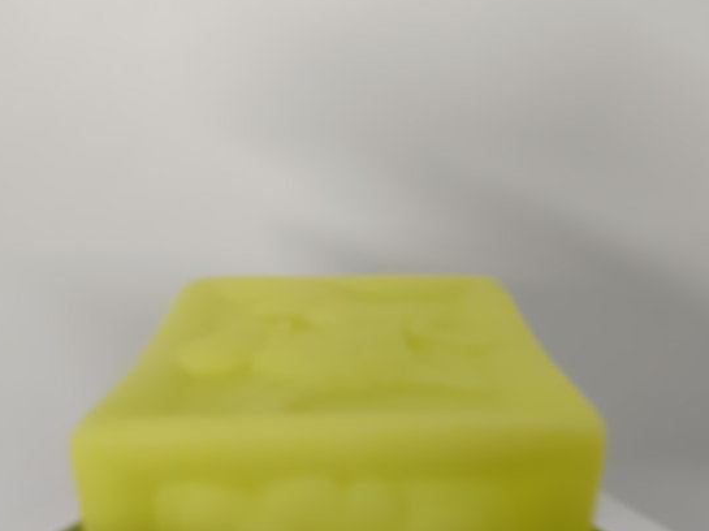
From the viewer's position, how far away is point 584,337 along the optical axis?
0.19 metres

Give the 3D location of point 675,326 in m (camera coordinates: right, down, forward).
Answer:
(0.091, 0.017, 0.190)

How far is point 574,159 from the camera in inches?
6.92

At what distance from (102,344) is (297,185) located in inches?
2.83

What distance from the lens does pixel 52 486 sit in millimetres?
198

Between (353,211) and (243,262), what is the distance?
0.03 m

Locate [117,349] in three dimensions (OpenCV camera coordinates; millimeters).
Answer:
(-67, 24, 186)

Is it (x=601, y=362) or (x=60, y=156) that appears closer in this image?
(x=60, y=156)

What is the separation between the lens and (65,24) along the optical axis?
0.16 meters

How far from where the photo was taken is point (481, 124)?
17.2cm

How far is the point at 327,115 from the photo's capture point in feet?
0.56

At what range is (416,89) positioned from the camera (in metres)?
0.17

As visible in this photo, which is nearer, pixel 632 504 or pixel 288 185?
pixel 288 185

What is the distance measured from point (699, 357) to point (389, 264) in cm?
9.4

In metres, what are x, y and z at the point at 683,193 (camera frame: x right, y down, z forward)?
(0.088, -0.019, 0.179)

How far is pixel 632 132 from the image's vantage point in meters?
0.17

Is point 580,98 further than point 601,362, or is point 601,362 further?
point 601,362

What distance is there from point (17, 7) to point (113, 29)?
0.02 meters

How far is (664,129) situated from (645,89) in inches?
0.46

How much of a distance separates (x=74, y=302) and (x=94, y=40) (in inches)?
2.74

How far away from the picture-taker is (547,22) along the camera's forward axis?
16.6 centimetres
